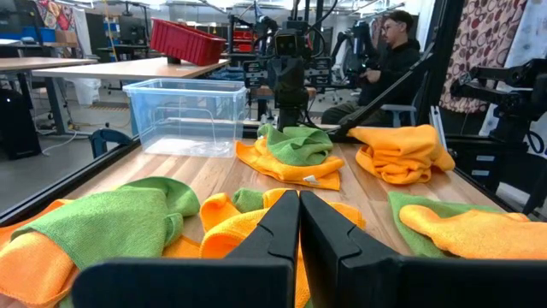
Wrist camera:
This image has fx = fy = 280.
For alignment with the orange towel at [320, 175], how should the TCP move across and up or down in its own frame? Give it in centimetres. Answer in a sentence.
The sideways and vertical offset from the gripper's axis to the orange towel at [320, 175] is 7.3 cm to the right and 15.9 cm down.
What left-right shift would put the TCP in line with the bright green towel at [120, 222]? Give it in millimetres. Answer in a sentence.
The sideways correction needed to align the end effector with the bright green towel at [120, 222] is 184 mm to the left.
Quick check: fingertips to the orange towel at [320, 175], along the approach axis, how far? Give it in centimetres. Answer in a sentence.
Counting only the direction the gripper points, the orange towel at [320, 175] is ahead of the jaw tips by 38.7 cm.
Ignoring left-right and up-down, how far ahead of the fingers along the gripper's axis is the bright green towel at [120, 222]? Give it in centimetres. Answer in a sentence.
The fingertips would draw level with the bright green towel at [120, 222] after a forward move of 16.7 cm.
